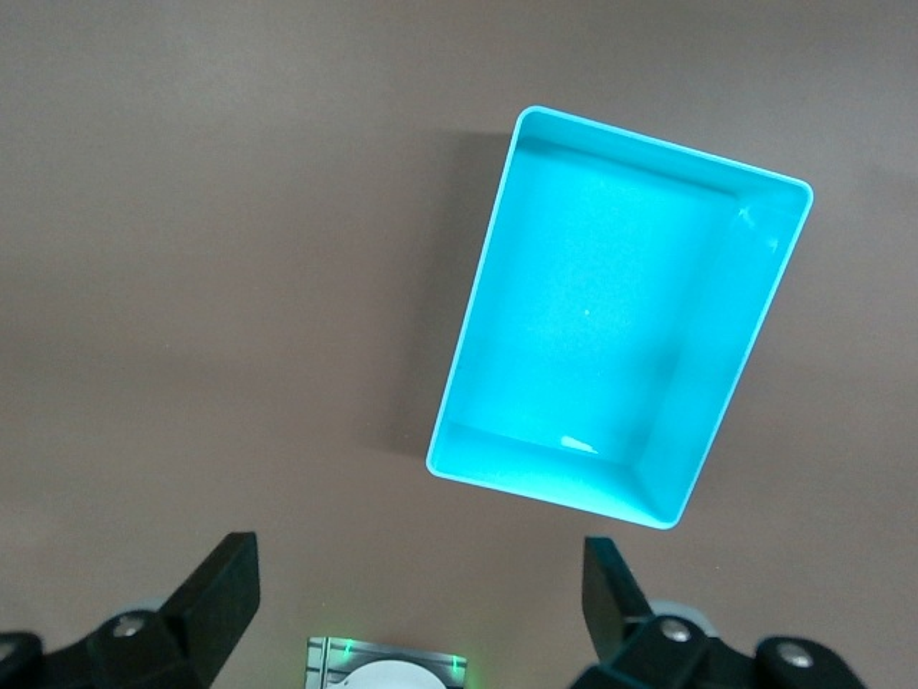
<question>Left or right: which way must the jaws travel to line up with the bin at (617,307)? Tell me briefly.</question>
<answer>Pretty sure it's right.</answer>
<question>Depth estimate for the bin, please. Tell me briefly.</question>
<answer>Looks like 55.4 cm.</answer>
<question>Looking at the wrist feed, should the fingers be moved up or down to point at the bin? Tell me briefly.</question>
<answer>Shift up, then it points at the bin.</answer>
